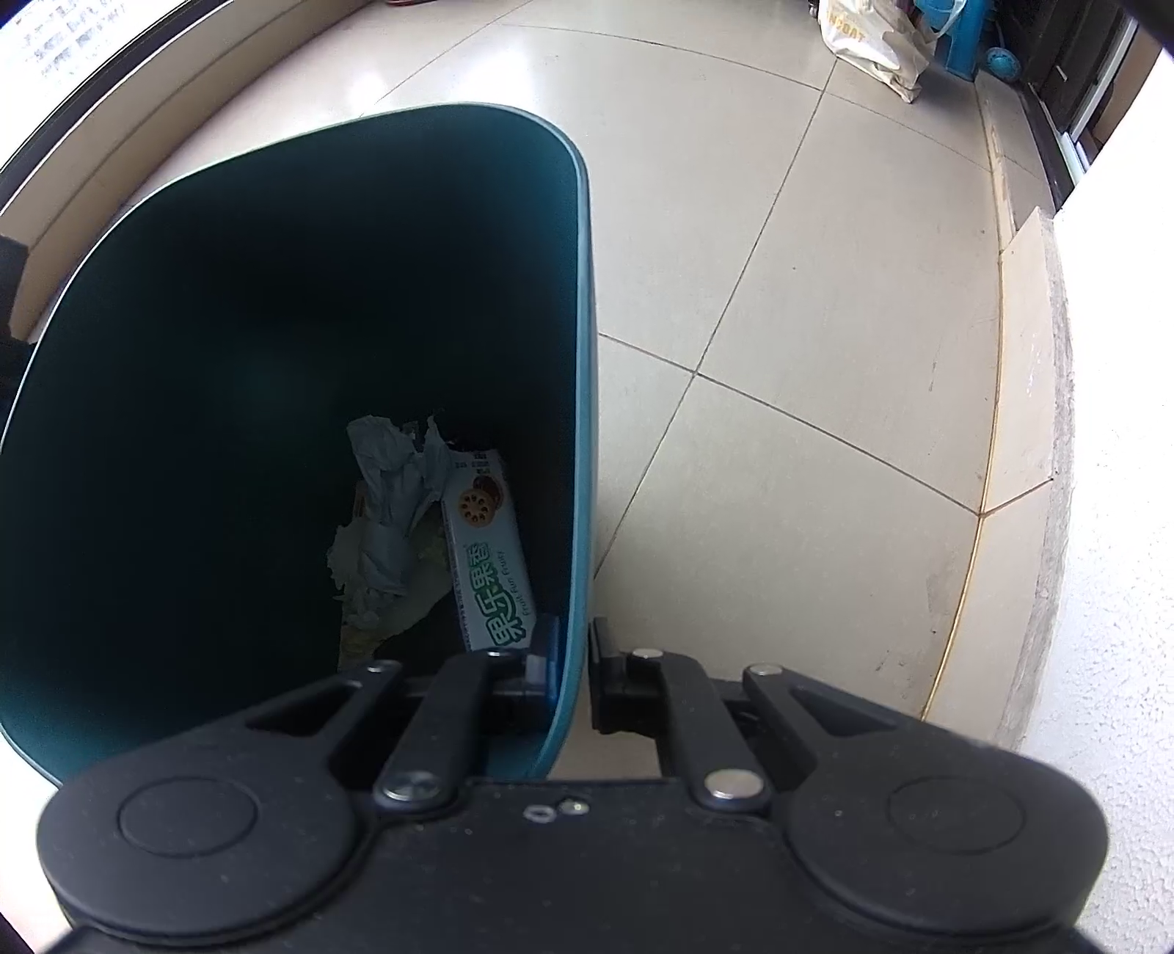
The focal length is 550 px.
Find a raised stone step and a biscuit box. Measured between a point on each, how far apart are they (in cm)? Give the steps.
Raised stone step: at (1028, 439), depth ≈ 32.7 cm
Biscuit box: at (487, 551), depth ≈ 33.1 cm
Gap across the image ≈ 42.0 cm
Depth gap = 33.1 - 32.7 = 0.4 cm
Distance = √(gap across the image² + depth gap²) = √(42.0² + 0.4²) = 42.0 cm
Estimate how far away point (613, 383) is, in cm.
42.2
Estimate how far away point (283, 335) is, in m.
0.224
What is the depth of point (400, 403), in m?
0.302
